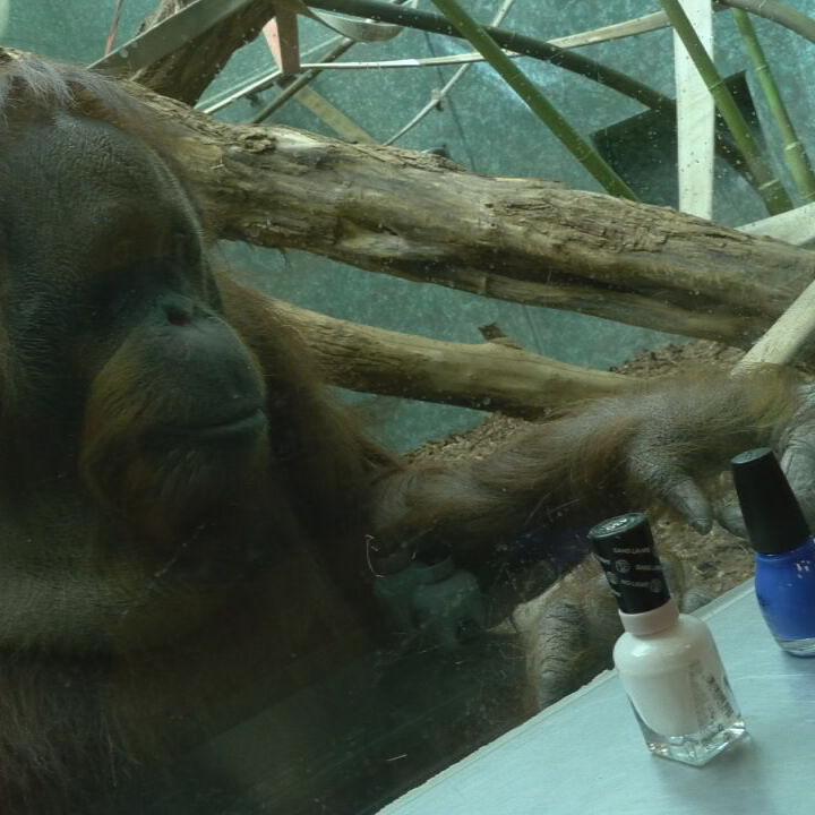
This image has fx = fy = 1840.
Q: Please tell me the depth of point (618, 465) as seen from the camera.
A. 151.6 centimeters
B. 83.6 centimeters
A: B
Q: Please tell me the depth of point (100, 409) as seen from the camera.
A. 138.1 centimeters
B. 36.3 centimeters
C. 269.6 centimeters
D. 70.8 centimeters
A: D
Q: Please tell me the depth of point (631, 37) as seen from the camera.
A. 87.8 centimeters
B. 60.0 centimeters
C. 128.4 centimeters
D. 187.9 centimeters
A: A
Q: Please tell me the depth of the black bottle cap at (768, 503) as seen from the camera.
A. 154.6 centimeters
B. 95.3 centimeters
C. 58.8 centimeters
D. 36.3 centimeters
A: C
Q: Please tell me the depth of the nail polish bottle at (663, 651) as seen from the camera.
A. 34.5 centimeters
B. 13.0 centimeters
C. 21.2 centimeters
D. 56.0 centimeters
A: D
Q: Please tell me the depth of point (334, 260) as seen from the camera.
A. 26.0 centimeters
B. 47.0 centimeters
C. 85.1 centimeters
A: C
